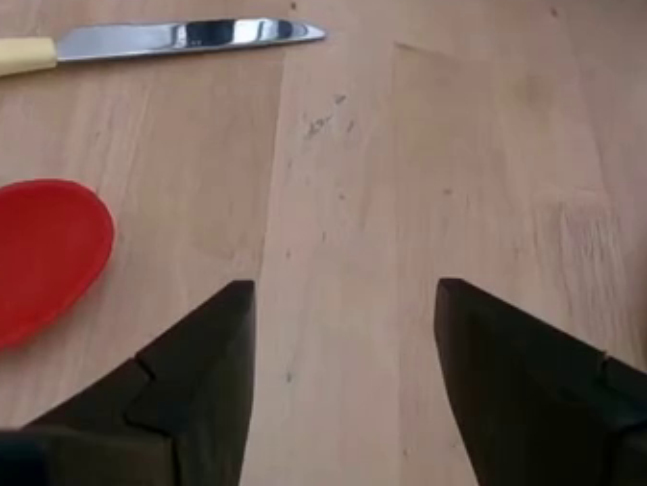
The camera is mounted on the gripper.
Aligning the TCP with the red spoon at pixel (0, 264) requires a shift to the left.
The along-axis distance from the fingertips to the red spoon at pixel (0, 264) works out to 5 centimetres.
